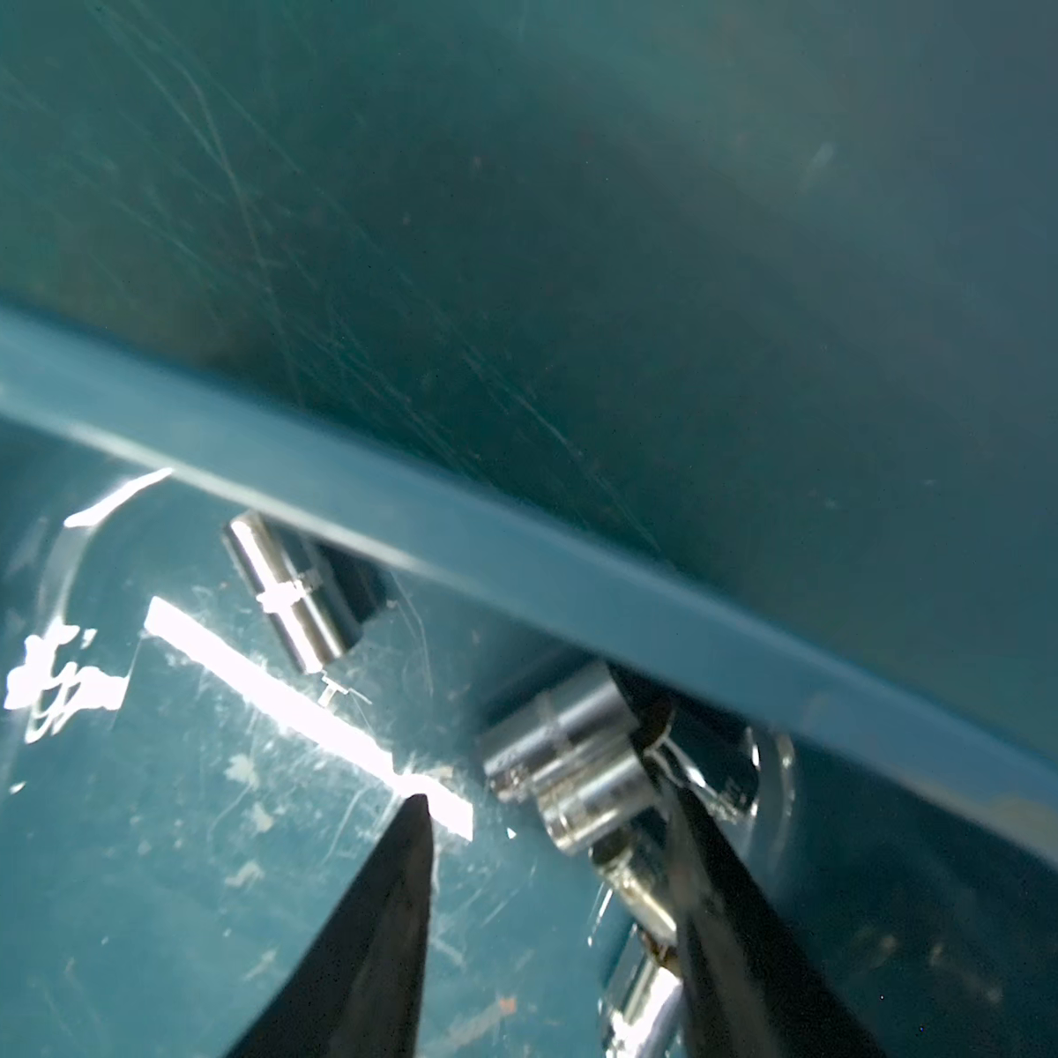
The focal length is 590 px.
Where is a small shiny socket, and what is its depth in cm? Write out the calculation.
Position in the image: (288, 575)
Opposite edges: (260, 604), (327, 565)
Size in pixels = √((327 - 260)² + (604 - 565)²) = 78 px
True size ≈ 1.2 cm
Distance from the camera = focal length · true size / size in pixels = 590 · 1.2 / 78 = 9.1 cm
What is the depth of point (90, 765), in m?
0.102
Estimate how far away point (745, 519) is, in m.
0.105
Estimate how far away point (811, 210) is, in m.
0.097
